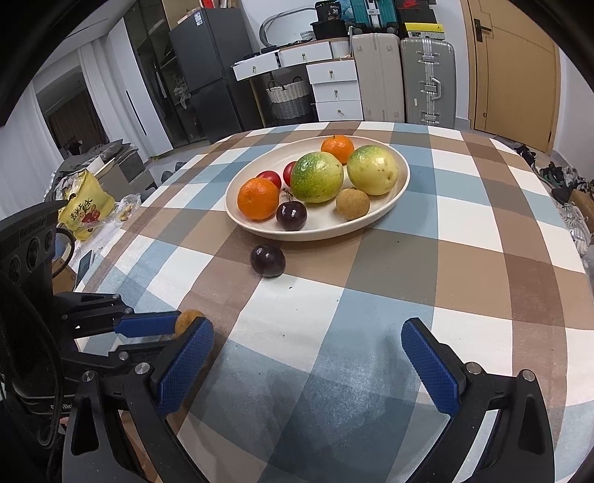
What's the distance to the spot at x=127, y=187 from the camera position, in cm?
approx. 108.8 cm
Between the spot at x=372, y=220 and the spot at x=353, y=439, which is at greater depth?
the spot at x=372, y=220
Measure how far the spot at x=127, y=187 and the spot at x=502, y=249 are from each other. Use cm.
approx. 171.0 cm
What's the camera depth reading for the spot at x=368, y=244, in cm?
approx. 20.1 cm
